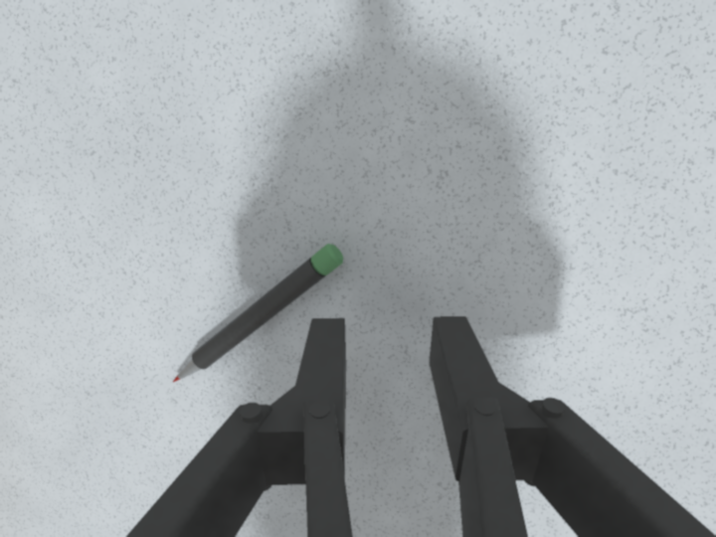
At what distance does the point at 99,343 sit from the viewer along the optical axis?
0.183m

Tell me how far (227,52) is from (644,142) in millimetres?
127

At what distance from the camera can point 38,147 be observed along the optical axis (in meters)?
0.165

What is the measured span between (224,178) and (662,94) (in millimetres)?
133

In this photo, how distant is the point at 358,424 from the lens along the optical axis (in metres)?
0.165

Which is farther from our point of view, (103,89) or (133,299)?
(133,299)

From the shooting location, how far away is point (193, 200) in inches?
6.17

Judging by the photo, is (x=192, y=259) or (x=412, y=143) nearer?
(x=412, y=143)

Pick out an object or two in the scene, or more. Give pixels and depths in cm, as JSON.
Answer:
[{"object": "pen", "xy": [265, 309], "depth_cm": 15.2}]

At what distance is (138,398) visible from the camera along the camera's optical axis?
0.186 m

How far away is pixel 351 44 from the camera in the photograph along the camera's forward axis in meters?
0.132

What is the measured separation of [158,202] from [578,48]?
142 millimetres

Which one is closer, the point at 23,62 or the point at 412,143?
the point at 412,143

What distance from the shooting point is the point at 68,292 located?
7.07 inches

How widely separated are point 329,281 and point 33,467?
180 mm

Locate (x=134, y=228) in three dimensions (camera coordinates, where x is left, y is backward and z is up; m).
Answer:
(0.083, -0.165, 0.015)

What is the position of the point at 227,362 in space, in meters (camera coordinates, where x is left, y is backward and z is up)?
(0.051, -0.171, -0.036)

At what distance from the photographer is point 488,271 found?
0.140 m
